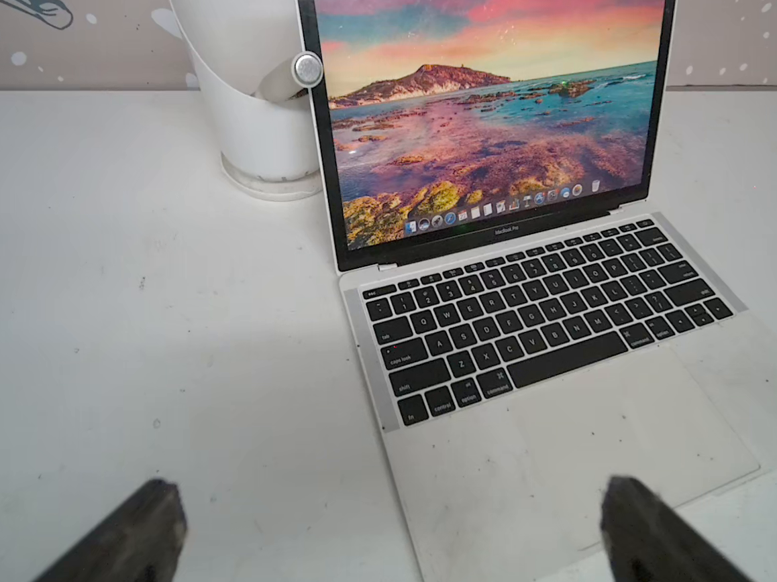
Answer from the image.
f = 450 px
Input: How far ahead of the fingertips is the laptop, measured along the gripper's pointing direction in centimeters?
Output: approximately 19.5 cm
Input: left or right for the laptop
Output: right
